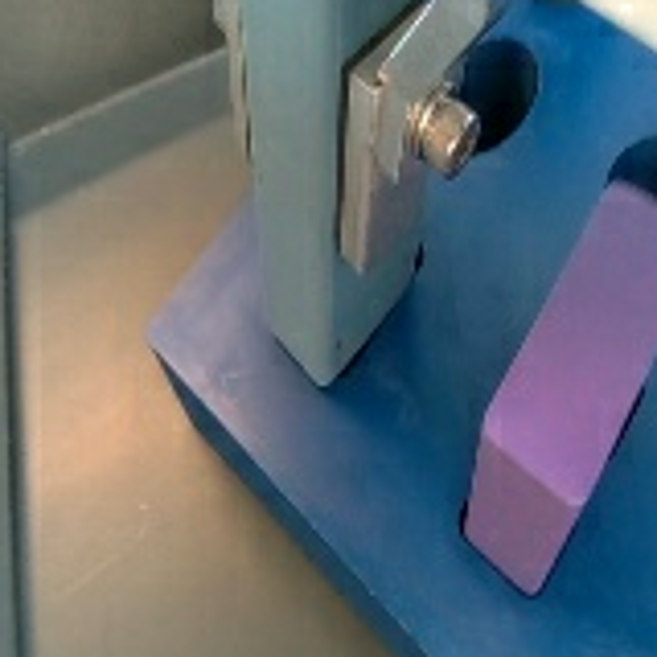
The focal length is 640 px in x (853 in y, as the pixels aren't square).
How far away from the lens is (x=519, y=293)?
186 millimetres

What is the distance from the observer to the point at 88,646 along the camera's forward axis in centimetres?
21.1

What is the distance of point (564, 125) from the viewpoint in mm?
207

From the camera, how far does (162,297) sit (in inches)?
10.25

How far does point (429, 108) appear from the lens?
0.347ft

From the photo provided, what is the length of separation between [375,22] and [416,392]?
3.51 inches

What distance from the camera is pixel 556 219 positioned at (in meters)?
0.19

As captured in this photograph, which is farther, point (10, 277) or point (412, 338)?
point (10, 277)

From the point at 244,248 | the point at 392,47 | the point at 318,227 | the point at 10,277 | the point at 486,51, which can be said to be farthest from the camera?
the point at 10,277

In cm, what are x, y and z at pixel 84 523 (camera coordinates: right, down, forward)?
(-8.8, 5.3, 22.7)

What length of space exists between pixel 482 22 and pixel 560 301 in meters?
0.05

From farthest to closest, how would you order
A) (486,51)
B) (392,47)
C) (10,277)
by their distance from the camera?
(10,277) → (486,51) → (392,47)

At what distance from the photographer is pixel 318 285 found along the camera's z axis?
15.0cm

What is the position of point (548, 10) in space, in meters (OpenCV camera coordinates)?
(0.077, -0.084, 0.227)

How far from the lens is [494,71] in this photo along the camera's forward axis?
0.23 m

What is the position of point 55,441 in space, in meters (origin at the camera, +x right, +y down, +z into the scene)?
(-0.105, 0.033, 0.241)

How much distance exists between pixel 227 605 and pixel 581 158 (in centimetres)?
15.6

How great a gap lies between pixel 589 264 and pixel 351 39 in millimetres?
60

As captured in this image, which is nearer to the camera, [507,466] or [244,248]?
[507,466]

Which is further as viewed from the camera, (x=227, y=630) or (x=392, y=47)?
(x=227, y=630)

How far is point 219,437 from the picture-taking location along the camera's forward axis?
20.3 centimetres

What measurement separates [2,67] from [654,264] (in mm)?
282

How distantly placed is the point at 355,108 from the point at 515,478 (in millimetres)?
58
